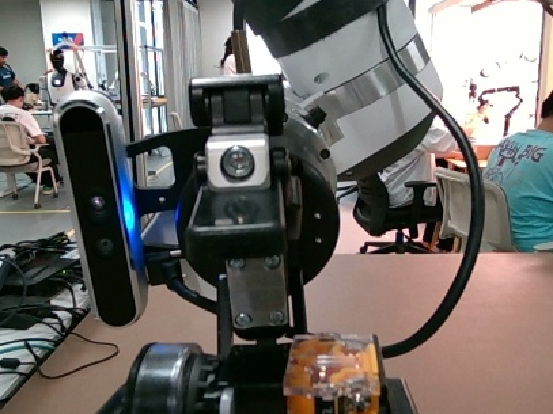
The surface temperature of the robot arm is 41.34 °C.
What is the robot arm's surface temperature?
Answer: 41.34 °C
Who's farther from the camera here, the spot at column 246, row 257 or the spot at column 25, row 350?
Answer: The spot at column 25, row 350
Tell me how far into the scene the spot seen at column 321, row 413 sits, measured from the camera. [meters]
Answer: 0.124 m
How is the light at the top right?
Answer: It is very bright and washed out.
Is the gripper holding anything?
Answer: It's hard to tell, but a clear-topped box with orange contents sits right by the gripper at the bottom.
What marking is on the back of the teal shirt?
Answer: Pale lettering
